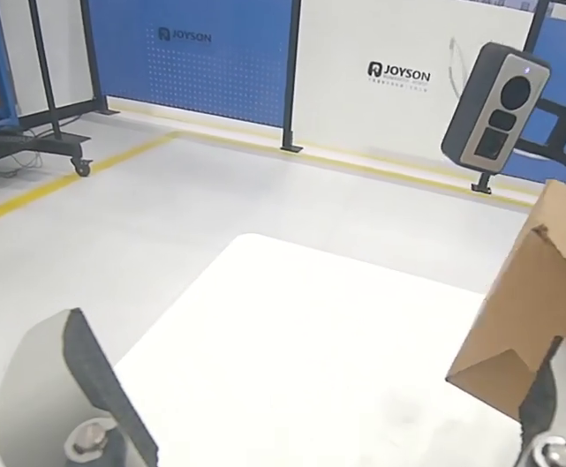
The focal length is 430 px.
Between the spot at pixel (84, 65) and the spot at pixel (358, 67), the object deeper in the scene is the spot at pixel (84, 65).
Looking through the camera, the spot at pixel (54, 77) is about 10.7 ft away.
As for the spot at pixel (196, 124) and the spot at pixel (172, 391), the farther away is the spot at pixel (196, 124).
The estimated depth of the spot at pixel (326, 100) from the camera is 10.2 ft.
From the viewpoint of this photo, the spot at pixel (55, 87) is 10.7 ft away.
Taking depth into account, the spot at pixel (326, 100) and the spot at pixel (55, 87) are 6.1 ft apart.
